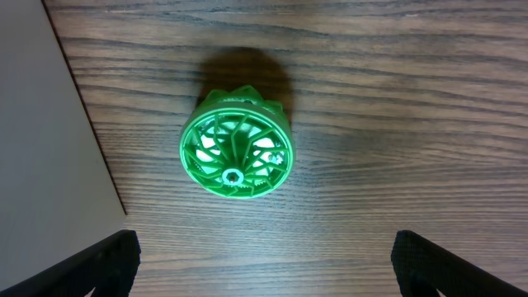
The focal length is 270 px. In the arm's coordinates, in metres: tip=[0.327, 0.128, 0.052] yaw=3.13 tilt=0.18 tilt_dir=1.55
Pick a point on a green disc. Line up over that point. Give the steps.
Green disc: pixel (237, 148)
Spot straight below the gripper: (262, 183)
Offset right in the picture ≈ -0.010 m
Offset up in the picture ≈ 0.019 m
Picture right, in the arm's axes = (cos(yaw), sin(yaw)) = (cos(3.13), sin(3.13)) = (-1.000, 0.012)
Picture up, in the arm's axes = (-sin(yaw), cos(yaw)) = (-0.012, -1.000)
Move = offset right * picture right + offset up * picture up = -0.010 * (-1.000, 0.012) + 0.019 * (-0.012, -1.000) = (0.010, -0.019) m
Target = tip + move = (0.327, 0.128) + (0.010, -0.019) = (0.337, 0.109) m
Distance to move = sqrt(0.010^2 + (-0.019)^2) = 0.021 m
Already lined up (within 0.02 m)? 0.021 >= 0.02, so no
